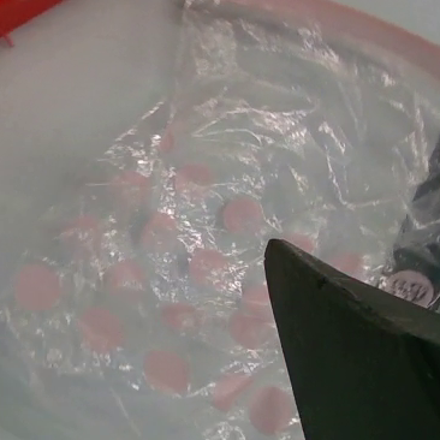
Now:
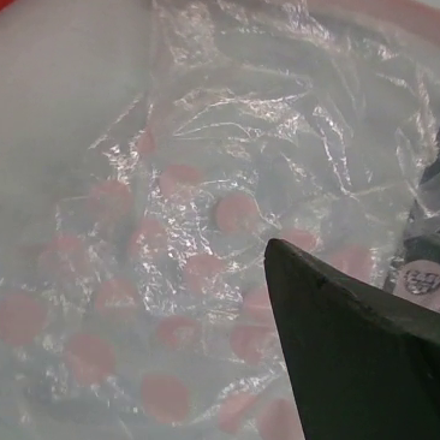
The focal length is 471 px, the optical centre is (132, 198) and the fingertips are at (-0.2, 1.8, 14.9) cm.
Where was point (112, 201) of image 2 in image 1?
[130, 191]
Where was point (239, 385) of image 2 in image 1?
[235, 367]
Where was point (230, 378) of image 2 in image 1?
[227, 360]
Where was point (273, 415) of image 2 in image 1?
[264, 400]
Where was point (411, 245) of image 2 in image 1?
[400, 257]
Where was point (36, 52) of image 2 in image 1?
[72, 52]
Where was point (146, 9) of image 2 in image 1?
[175, 22]
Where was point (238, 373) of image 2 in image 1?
[235, 357]
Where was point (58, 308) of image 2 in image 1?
[72, 284]
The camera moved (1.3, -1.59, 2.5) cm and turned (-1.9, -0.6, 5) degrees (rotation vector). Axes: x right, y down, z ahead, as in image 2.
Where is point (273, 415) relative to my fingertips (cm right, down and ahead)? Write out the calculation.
Same point in image 1: (264, 400)
Lens distortion: small
Without the rotation = (264, 400) rotated by (1.9, 0.6, -5) degrees = (284, 370)
Shift in y = 370 − 415 = -45 px
Pixels from centre = 370 − 198 = 172 px
Depth = (focal length × move down − pixels from centre × move ahead) ÷ shift = (471 × (-1.59) − 172 × 2.5) ÷ (-45) = (-748.89 − 430) ÷ (-45) = -1178.89 ÷ (-45) = 26.2 cm
Right of the camera = (x − centre x) × depth ÷ focal length = (273 − 132) × 26.2 ÷ 471 = 7.8 cm
Down from the camera = (y − centre y) × depth ÷ focal length = (415 − 198) × 26.2 ÷ 471 = 12.1 cm
From the fingertips = (right, down, depth) − fingertips = (7.8, 12.1, 26.2) − (-0.2, 1.8, 14.9) = (8.0, 10.3, 11.3) cm
Between the fingers? no
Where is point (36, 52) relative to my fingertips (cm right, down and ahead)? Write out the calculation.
Same point in image 1: (72, 52)
Lens distortion: small
Without the rotation = (72, 52) rotated by (1.9, 0.6, -5) degrees = (63, 41)
Shift in x = 63 − 36 = 27 px
Pixels from centre = 63 − 132 = -69 px
Depth = (focal length × move right − pixels from centre × move ahead) ÷ shift = (471 × 1.3 − (-69) × 2.5) ÷ 27 = (612.3 − (-172.5)) ÷ 27 = 784.8 ÷ 27 = 29.1 cm
Right of the camera = (x − centre x) × depth ÷ focal length = (36 − 132) × 29.1 ÷ 471 = -5.9 cm
Down from the camera = (y − centre y) × depth ÷ focal length = (52 − 198) × 29.1 ÷ 471 = -9.0 cm
From the fingertips = (right, down, depth) − fingertips = (-5.9, -9.0, 29.1) − (-0.2, 1.8, 14.9) = (-5.7, -10.8, 14.2) cm
Between the fingers? no
